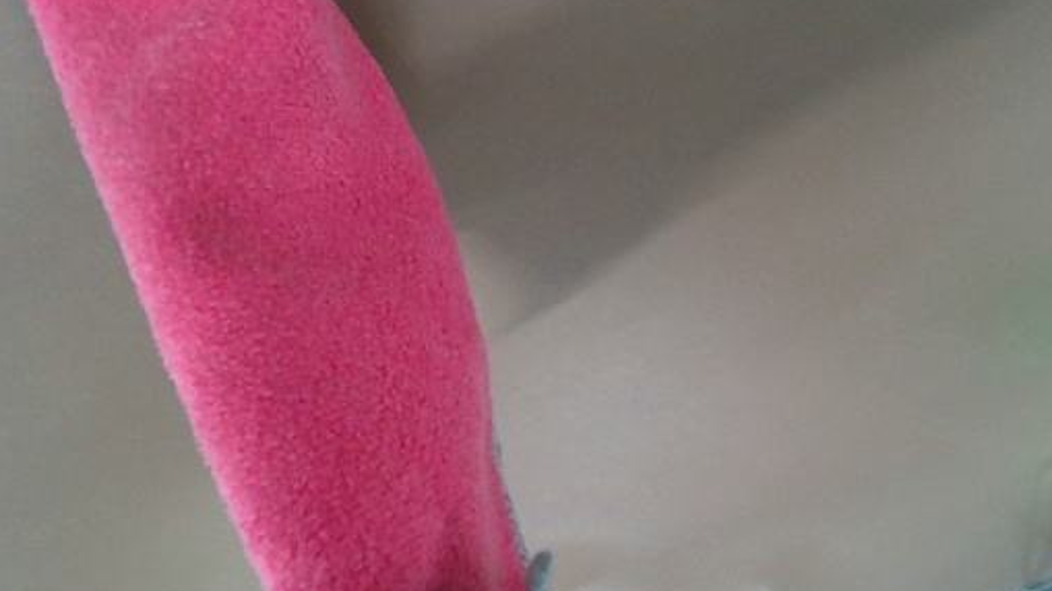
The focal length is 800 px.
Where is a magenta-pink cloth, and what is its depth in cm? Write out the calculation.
Pixel: (263, 172)
Edge pixels: (148, 308), (439, 195)
Span in the image = √((439 − 148)² + (308 − 195)²) = 312 px
Physical span ≈ 6.7 cm
Distance = focal length × physical span ÷ span in the image = 800 × 6.7 ÷ 312 = 17.2 cm
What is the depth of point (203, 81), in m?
0.17
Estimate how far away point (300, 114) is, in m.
0.18
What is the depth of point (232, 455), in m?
0.16
